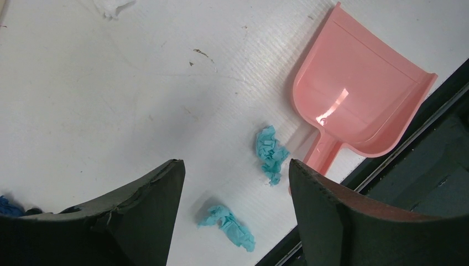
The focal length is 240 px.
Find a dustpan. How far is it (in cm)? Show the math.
Position in the image: (359, 100)
Edges: (299, 69), (403, 133)
Span in pixels = √((403 - 299)² + (133 - 69)²) = 122 px
Real span ≈ 13.7 cm
Depth = focal length · real span / span in pixels = 240 · 13.7 / 122 = 27.0 cm
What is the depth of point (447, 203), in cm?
31.3
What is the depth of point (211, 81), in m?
0.275
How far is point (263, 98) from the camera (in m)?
0.281
